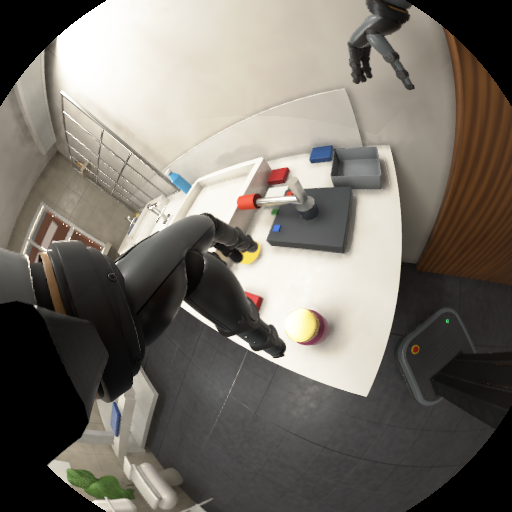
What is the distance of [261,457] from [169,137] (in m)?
2.274

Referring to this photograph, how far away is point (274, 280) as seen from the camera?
1.408ft

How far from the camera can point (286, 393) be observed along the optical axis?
0.990 m

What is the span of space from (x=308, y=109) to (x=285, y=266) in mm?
503

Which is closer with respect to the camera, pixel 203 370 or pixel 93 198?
pixel 203 370

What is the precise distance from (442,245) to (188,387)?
2360 millimetres

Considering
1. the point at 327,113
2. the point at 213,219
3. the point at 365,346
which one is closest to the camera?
the point at 213,219

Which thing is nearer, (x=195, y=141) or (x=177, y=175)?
(x=195, y=141)

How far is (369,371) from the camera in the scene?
226mm

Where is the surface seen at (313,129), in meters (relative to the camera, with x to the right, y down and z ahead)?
(0.198, -0.435, 0.485)

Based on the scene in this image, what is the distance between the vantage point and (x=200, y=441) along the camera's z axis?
3.342 ft

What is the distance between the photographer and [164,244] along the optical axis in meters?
0.074

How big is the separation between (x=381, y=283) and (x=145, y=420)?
262.4 centimetres

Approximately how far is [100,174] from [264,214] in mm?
2302

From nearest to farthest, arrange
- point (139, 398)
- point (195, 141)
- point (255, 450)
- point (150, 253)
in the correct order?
1. point (150, 253)
2. point (195, 141)
3. point (255, 450)
4. point (139, 398)

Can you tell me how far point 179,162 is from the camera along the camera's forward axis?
916 millimetres

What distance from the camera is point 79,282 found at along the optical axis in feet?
0.102

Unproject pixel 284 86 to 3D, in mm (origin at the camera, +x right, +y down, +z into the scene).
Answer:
(89, -526, 372)

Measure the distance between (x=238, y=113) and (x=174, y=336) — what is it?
2.228m

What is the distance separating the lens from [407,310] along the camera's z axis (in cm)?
81.8

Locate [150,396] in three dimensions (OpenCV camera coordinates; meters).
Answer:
(-1.184, 1.577, 1.312)

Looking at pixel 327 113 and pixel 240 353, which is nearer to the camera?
pixel 327 113

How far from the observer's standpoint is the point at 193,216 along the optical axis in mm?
113
